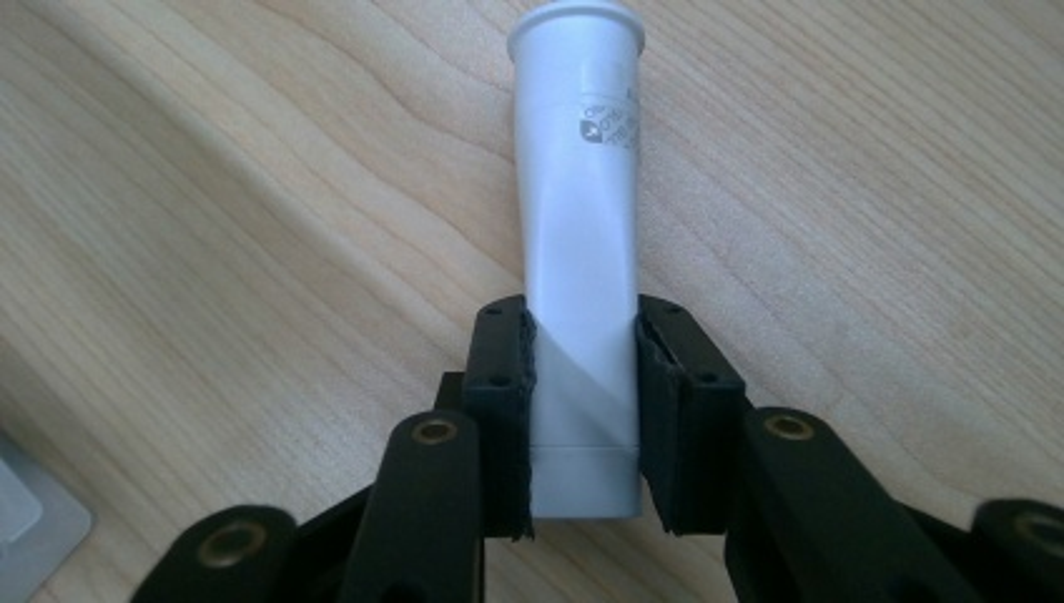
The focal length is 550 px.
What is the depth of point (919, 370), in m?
0.112
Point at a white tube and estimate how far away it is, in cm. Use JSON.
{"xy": [578, 252], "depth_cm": 7.9}
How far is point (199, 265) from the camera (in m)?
0.113
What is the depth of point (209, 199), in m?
0.115
